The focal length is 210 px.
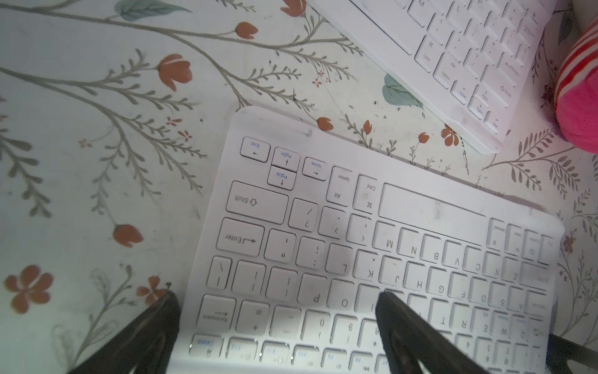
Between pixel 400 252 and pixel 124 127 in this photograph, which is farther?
pixel 400 252

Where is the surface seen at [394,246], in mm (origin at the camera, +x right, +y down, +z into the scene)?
(61, 32, 115)

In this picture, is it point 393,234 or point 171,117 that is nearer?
point 171,117

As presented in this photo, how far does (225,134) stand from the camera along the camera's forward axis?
3.84 inches

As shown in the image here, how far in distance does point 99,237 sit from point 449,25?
21.3cm

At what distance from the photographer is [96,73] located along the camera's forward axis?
0.285 ft

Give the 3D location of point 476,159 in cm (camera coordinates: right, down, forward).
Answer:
(12.2, -1.5, 13.2)

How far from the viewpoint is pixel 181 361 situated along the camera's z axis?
8.8 cm

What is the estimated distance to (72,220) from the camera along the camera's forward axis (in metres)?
0.083

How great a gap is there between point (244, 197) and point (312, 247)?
0.040 meters

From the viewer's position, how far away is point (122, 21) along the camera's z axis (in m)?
0.090

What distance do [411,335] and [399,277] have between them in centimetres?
4.5

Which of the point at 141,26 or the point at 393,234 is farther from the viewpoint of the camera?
the point at 393,234

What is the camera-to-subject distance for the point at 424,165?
123 mm

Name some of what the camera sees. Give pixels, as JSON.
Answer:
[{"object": "pink plush toy", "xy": [579, 97]}]

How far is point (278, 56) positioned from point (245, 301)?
0.112 m

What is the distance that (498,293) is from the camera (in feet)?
0.430

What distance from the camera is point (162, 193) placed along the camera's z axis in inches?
3.56
